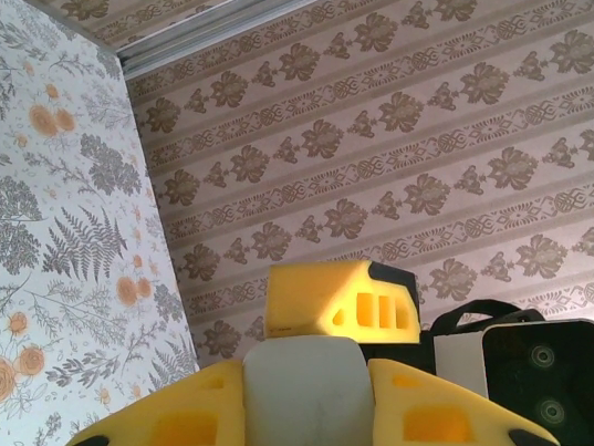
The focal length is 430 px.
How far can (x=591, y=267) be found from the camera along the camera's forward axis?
0.637m

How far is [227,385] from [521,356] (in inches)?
5.07

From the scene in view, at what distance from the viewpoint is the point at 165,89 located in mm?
805

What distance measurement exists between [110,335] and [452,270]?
0.505 m

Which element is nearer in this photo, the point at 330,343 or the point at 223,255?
the point at 330,343

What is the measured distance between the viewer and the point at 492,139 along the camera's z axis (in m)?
0.673

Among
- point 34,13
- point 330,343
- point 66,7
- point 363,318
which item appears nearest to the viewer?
point 330,343

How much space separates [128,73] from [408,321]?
0.808 m

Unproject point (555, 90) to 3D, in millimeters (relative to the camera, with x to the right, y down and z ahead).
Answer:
(398, -204, 655)

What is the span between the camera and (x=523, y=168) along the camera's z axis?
66.2 cm

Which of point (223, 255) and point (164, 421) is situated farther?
point (223, 255)

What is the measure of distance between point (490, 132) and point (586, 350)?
59.5cm

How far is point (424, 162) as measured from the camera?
69.4 centimetres

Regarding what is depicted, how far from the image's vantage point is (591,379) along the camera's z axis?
0.144 m

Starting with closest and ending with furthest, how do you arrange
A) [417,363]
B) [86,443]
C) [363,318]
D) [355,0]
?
[86,443] → [363,318] → [417,363] → [355,0]

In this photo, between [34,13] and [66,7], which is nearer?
[34,13]

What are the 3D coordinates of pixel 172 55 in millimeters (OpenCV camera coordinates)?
(-230, -307, 792)

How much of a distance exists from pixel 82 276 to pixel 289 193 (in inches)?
13.90

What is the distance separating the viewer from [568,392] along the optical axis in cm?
14.7

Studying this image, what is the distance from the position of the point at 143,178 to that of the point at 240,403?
0.686m

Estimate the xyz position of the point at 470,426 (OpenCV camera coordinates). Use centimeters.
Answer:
(2.7, 3.2, 6.7)

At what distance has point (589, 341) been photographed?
0.484ft

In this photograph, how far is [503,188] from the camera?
26.27 inches
